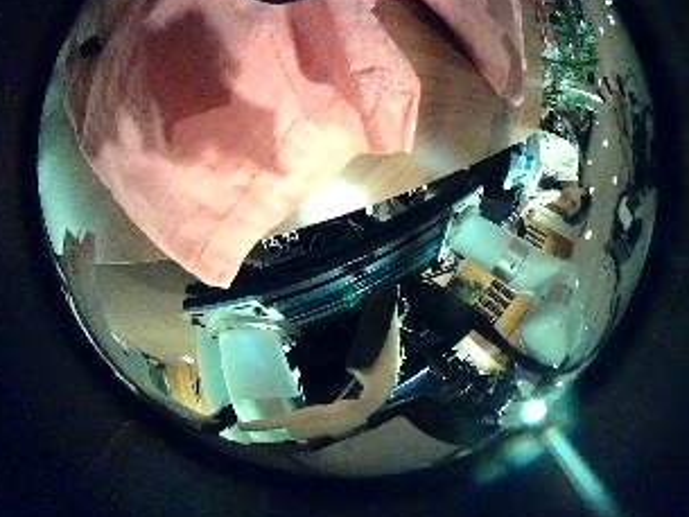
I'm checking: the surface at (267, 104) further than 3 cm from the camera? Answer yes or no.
Yes.
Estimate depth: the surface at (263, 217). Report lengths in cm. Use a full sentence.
In this image, the depth of the surface at (263, 217) is roughly 8.7 cm.
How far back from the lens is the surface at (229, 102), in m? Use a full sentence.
The estimated depth of the surface at (229, 102) from the camera is 0.040 m.
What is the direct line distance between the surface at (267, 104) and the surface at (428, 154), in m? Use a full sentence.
A straight line from the surface at (267, 104) to the surface at (428, 154) would be 0.115 m long.
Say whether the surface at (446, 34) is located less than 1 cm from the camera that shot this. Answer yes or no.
No.
